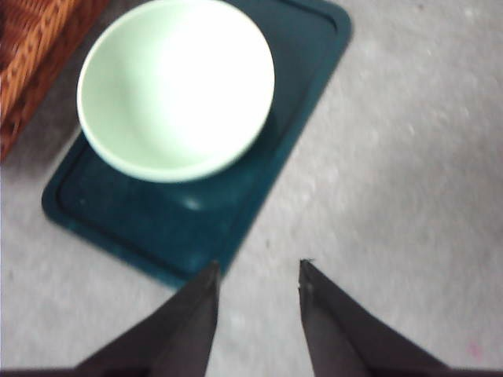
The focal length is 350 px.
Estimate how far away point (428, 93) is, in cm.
28.5
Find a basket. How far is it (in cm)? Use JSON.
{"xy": [41, 31], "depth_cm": 25.0}
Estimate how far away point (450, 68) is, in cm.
28.7
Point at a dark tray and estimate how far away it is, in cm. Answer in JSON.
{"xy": [167, 228], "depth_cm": 27.5}
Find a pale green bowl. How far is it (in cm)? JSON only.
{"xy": [175, 89], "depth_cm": 29.3}
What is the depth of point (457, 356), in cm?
24.3
